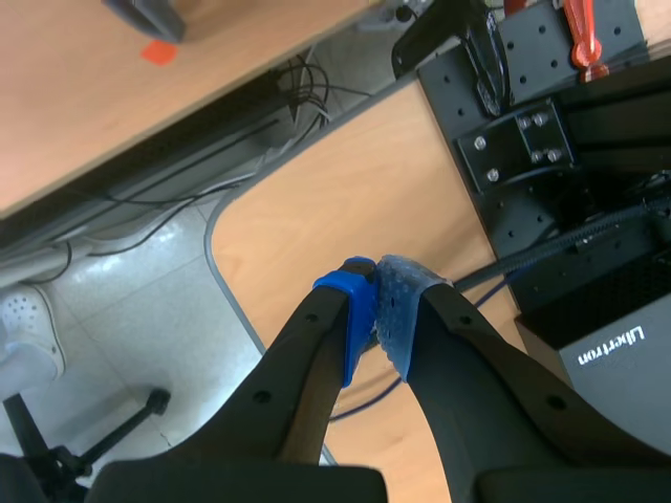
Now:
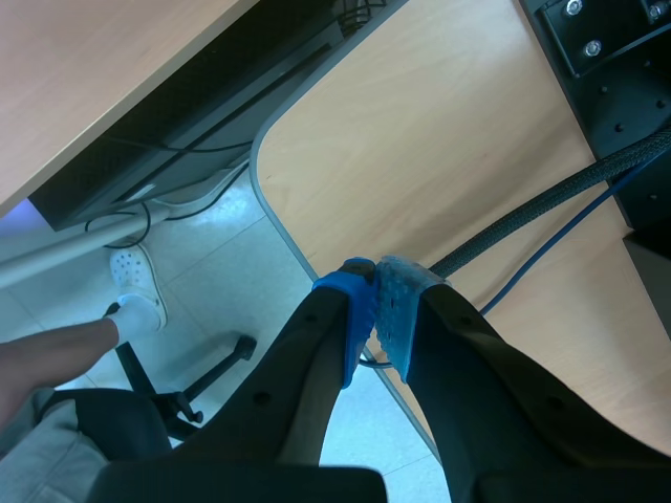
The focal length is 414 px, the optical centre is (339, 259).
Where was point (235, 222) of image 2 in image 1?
[164, 263]
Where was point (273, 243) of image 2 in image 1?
[202, 286]
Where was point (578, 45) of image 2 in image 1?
[483, 170]
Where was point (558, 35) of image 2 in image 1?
[468, 160]
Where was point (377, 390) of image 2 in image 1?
hidden
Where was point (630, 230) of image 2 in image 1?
[519, 312]
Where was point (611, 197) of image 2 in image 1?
[506, 286]
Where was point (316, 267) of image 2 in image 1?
[258, 331]
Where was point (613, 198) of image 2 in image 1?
[507, 287]
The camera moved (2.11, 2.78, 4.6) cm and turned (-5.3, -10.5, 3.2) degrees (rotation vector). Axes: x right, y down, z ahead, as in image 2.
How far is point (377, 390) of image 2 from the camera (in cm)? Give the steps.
Match in image 1: hidden, so can't triangulate
Depth by eye ≈ 119.8 cm
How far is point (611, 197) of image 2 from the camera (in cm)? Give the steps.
Match in image 1: (506, 286)
Lens distortion: small
Without the rotation = (506, 286) rotated by (5.3, 10.5, -3.2) degrees = (603, 236)
Parallax in y = 236 - 197 = 39 px
Pixels from centre = 236 - 259 = -23 px
Depth = (focal length * move down - pixels from centre * move ahead) / parallax = (414 * 2.78 - (-23) * 4.6) / 39 = (1150.92 - (-105.8)) / 39 = 1256.72 / 39 = 32.2 cm
